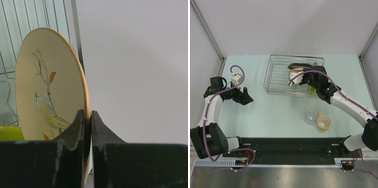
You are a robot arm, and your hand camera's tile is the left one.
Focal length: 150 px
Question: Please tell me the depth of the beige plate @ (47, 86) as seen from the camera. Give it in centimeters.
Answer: 19.7 cm.

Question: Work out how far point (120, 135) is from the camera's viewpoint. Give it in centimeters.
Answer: Close to 60.4 cm.

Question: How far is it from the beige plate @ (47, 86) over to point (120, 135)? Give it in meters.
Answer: Straight line: 0.471 m.

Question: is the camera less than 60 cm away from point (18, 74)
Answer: Yes

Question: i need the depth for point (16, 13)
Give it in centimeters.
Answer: Roughly 35.1 cm.

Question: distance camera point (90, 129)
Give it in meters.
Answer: Approximately 0.094 m.

